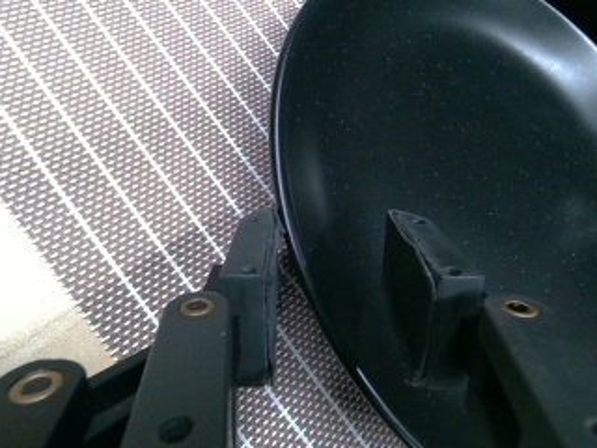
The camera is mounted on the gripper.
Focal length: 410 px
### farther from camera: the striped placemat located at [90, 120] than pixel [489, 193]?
No.

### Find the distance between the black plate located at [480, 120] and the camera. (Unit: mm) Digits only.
180

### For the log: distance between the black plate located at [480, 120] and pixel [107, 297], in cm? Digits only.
16.4

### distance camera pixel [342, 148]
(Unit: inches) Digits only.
5.5

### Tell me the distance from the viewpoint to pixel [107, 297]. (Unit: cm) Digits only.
10.6

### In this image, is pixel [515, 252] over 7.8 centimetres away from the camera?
Yes.

